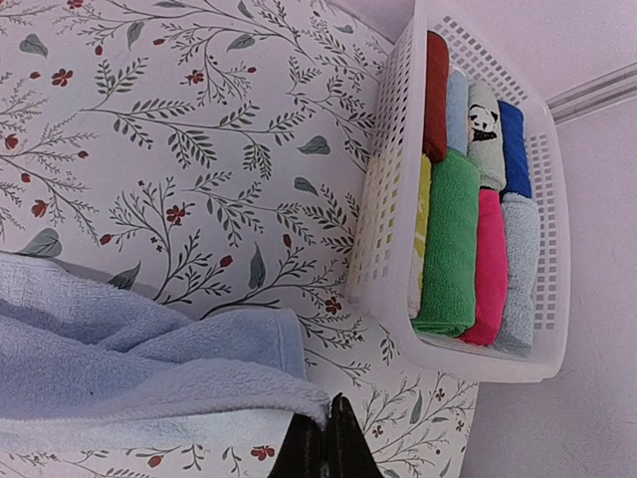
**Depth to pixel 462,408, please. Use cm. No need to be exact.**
Roughly 33 cm from the viewpoint.

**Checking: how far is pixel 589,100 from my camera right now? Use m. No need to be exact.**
0.35 m.

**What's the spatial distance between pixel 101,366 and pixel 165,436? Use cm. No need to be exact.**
It comes to 6 cm.

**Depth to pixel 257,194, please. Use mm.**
Maybe 249 mm.

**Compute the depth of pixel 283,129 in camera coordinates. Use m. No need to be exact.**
About 0.27 m from the camera.

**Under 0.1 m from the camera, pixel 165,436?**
no

